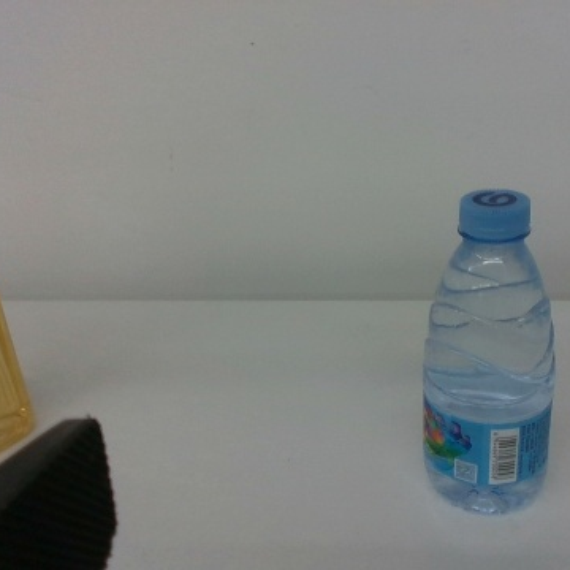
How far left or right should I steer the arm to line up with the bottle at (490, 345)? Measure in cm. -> About 6.0 cm right, I think.
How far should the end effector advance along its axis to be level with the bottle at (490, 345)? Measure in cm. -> Approx. 20.3 cm.
